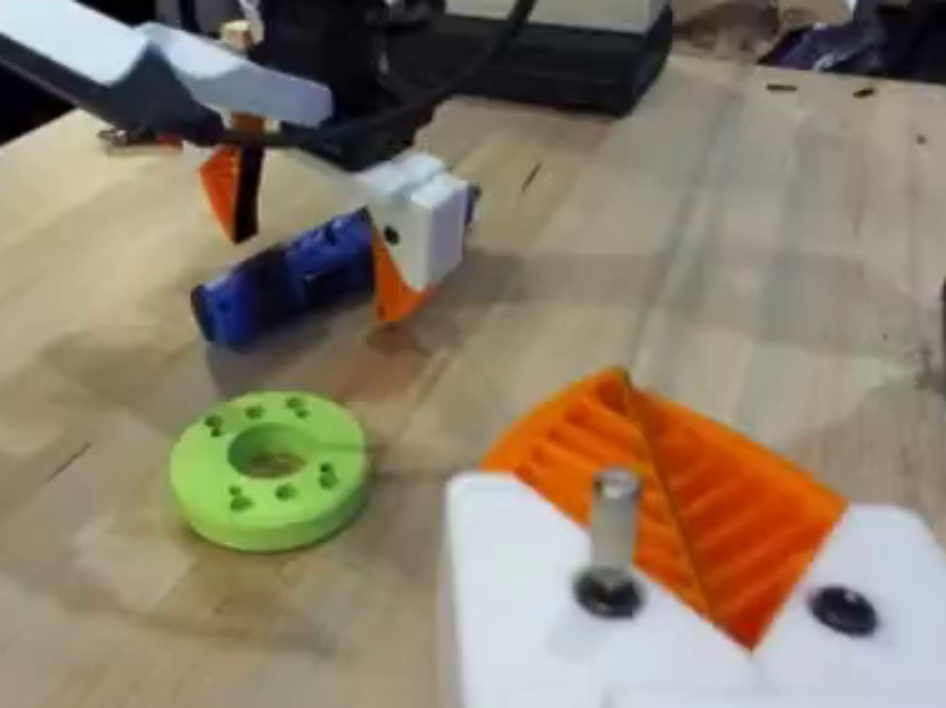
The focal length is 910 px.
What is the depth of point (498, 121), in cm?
78.2
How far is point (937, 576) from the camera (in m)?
0.12
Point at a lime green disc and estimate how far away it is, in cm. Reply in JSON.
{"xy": [269, 460], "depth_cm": 42.3}
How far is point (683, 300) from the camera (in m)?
0.54
